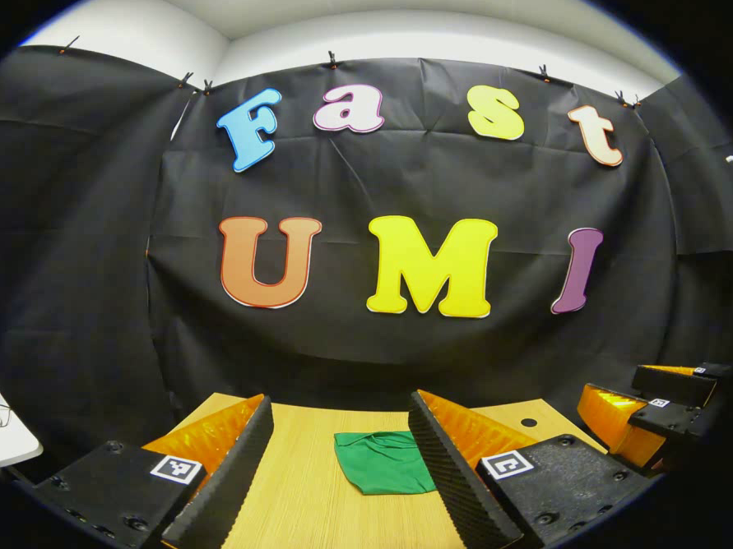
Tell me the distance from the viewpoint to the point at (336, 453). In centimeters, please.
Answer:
The camera sees the point at (336, 453) at a depth of 45.7 centimeters.
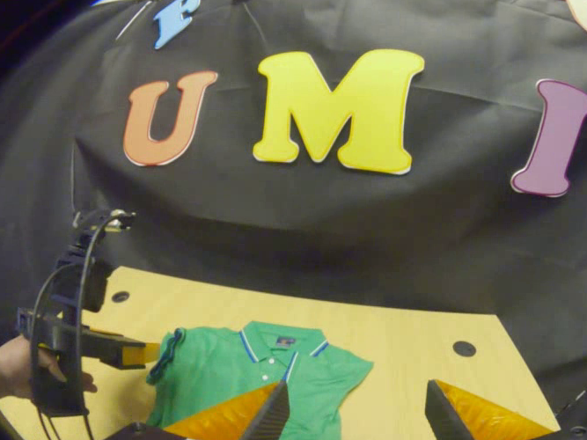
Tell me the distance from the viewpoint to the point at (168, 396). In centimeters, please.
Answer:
The camera sees the point at (168, 396) at a depth of 33.4 centimeters.
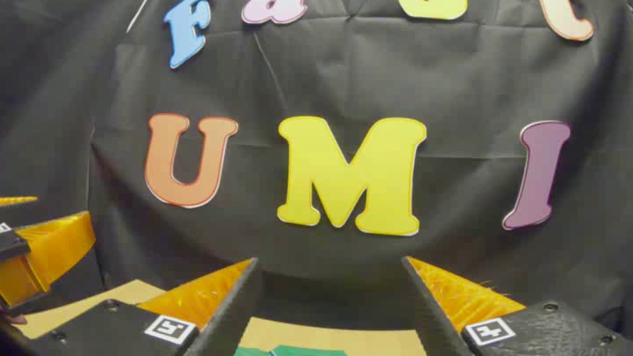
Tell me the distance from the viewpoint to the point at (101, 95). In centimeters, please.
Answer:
The camera sees the point at (101, 95) at a depth of 76.9 centimeters.
